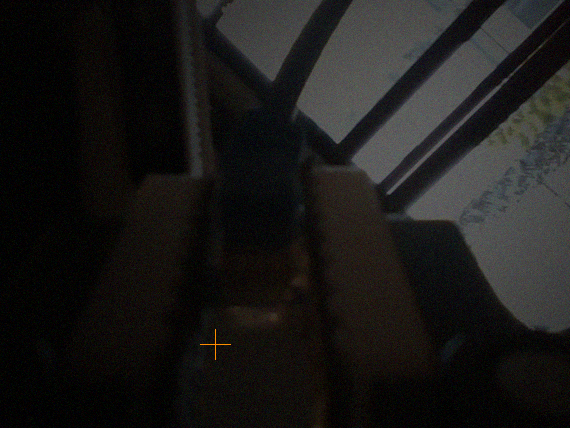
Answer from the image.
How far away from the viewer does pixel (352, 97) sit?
9.8 ft.
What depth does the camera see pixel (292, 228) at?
0.4 ft.
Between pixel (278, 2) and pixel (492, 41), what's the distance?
3.0 ft.
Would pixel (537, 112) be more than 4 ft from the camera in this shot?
Yep.
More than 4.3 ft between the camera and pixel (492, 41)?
Yep.
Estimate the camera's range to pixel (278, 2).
10.0 ft.
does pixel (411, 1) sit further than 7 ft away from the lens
Yep.
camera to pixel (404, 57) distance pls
9.6 ft.
